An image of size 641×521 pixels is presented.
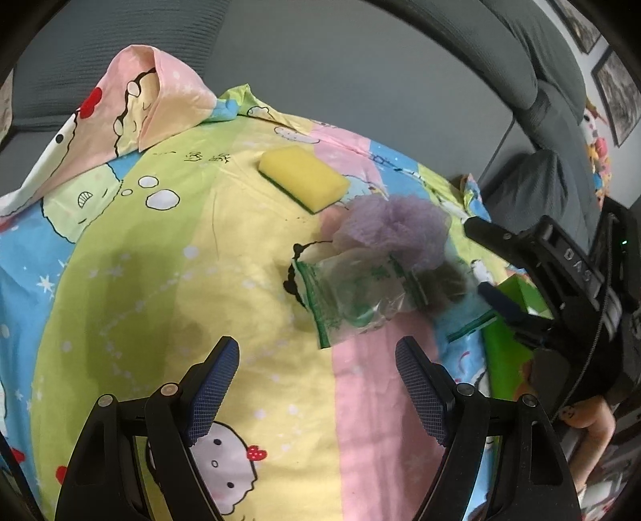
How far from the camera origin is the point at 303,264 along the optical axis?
16.9cm

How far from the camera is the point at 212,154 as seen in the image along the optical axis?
26.2 centimetres

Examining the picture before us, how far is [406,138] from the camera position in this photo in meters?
0.461

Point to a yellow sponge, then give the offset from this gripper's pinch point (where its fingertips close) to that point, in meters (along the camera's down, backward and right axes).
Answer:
[302, 178], offset (-0.136, -0.121, -0.016)

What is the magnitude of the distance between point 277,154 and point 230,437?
0.905ft

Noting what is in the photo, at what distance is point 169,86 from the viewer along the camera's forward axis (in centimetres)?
17.1

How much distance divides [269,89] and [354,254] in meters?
0.406

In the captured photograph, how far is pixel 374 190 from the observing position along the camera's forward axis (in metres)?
0.345

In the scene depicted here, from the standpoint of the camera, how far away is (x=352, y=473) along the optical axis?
0.133 meters

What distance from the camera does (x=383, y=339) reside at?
0.206 m

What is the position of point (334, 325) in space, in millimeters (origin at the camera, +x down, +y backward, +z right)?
(33, -157, 10)

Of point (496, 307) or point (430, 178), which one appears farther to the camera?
point (430, 178)

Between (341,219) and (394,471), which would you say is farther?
(341,219)

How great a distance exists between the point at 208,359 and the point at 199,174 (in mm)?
220

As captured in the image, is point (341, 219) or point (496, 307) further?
point (341, 219)

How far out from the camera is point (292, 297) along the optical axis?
7.69 inches

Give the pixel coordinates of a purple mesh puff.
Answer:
(395, 224)

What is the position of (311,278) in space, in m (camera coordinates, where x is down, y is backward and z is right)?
(0.003, -0.165, -0.004)

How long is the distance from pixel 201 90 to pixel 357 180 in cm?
26.1
